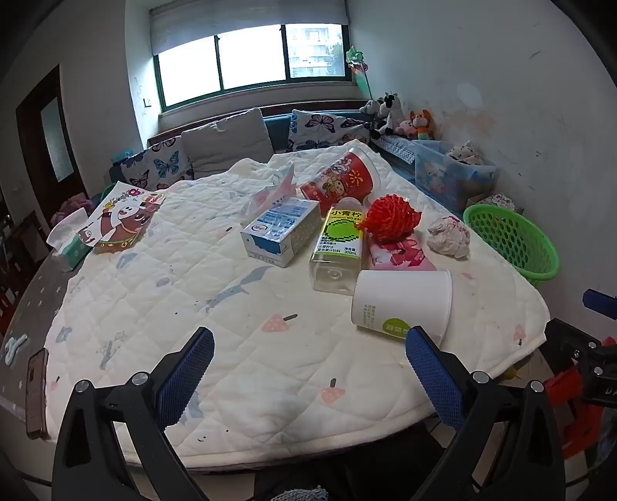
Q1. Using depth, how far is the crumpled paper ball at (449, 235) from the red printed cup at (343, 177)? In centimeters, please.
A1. ~17.8 centimeters

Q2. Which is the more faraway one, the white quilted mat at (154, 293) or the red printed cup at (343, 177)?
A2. the red printed cup

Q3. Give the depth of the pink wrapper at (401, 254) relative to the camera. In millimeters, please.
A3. ~254 millimeters

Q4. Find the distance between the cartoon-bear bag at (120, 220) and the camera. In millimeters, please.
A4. ~431 millimeters

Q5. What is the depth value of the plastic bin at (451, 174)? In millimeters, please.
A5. ~886 millimeters

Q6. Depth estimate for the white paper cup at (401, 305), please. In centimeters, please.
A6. ~17.6 centimeters

